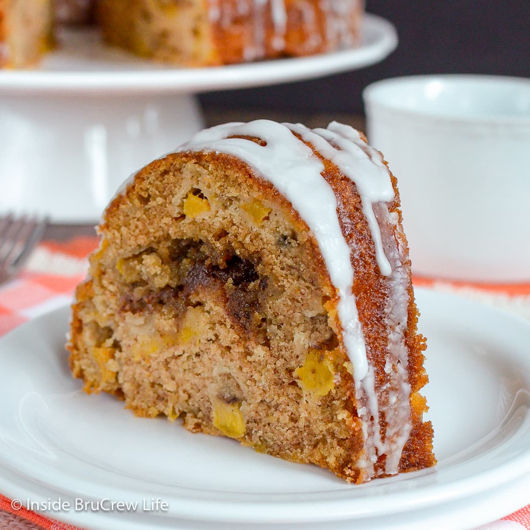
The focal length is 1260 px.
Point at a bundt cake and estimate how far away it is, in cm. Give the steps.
Location: (263, 300)
Edge pixels: (128, 183), (433, 456)
Size in the image = sqrt((433 - 128)^2 + (456 - 183)^2) = 409 px
Real size: about 10.0 cm
Depth = focal length * real size / size in the image = 1260 * 10.0 / 409 = 30.8 cm
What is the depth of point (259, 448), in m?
0.309
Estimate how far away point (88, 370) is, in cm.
33.6
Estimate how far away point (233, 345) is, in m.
0.315
